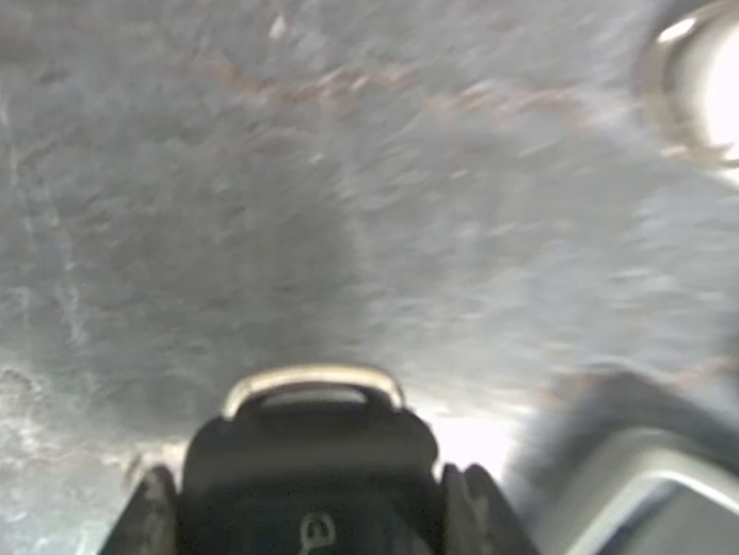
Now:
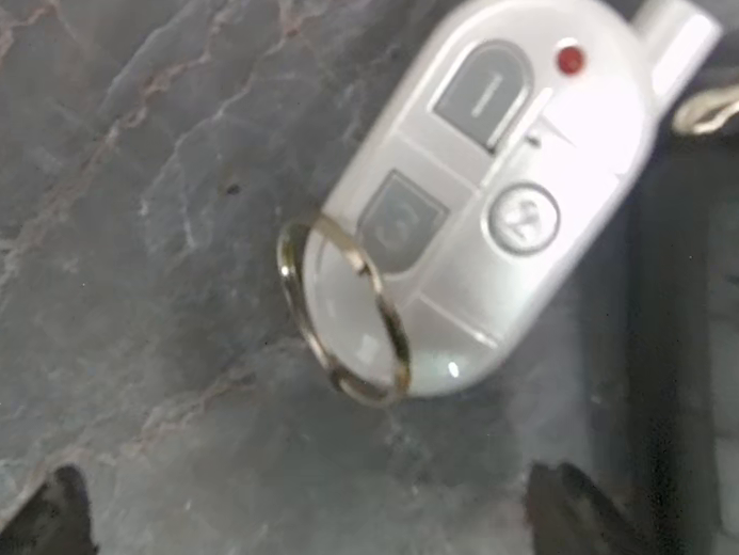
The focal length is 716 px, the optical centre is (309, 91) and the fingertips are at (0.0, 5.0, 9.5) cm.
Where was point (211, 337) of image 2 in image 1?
[568, 55]
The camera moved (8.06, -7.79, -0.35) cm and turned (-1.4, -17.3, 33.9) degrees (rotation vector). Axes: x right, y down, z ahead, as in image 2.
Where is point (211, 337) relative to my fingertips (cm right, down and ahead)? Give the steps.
Same point in image 1: (568, 55)
Lens distortion: small
Without the rotation = (568, 55) rotated by (1.4, 17.3, -33.9) degrees = (753, -200)
Shift in x = 753 − 211 = 542 px
Pixels from centre = 753 − 309 = 444 px
Depth = (focal length × move right − pixels from centre × move ahead) ÷ shift = (716 × 8.06 − 444 × (-0.35)) ÷ 542 = (5770.96 − (-155.4)) ÷ 542 = 5926.36 ÷ 542 = 10.9 cm
Right of the camera ≈ -1.5 cm
Down from the camera ≈ 3.5 cm
From the fingertips = (right, down, depth) − fingertips = (-1.5, 3.5, 10.9) − (0.0, 5.0, 9.5) = (-1.5, -1.5, 1.4) cm
Between the fingers? no
